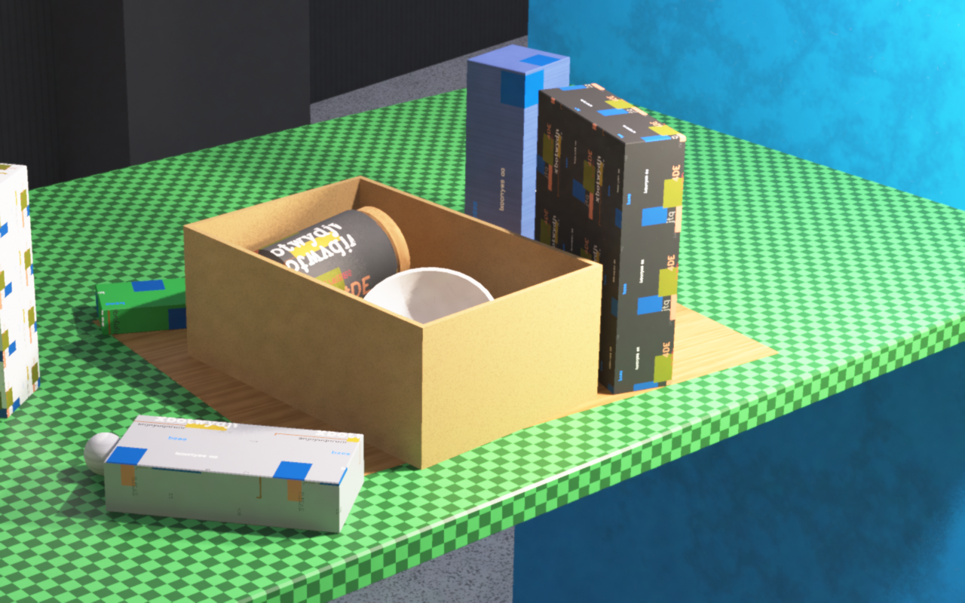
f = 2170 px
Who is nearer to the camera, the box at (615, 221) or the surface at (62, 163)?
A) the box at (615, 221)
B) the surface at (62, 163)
A
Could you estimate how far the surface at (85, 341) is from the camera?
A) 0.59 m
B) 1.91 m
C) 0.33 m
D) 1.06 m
B
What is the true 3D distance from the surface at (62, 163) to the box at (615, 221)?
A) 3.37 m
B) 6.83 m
A
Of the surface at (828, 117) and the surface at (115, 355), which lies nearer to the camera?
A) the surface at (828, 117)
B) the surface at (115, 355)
B
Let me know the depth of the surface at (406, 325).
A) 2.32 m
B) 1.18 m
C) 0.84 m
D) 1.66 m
D
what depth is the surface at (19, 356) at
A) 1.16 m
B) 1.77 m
B
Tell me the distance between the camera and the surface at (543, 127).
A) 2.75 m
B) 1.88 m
B
